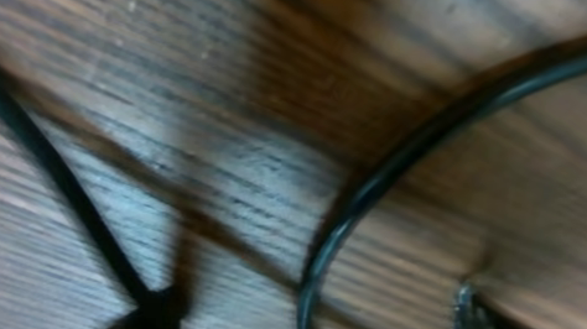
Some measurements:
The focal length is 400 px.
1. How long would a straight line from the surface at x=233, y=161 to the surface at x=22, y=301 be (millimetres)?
Best guess: 66 millimetres.
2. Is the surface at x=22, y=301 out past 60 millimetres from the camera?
Yes
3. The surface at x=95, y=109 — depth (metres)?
Looks like 0.073 metres.
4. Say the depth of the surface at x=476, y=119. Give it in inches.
Estimated at 2.7 inches.
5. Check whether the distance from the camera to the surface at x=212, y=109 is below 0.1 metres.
Yes
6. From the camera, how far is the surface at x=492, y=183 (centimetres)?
Its depth is about 7.6 centimetres.
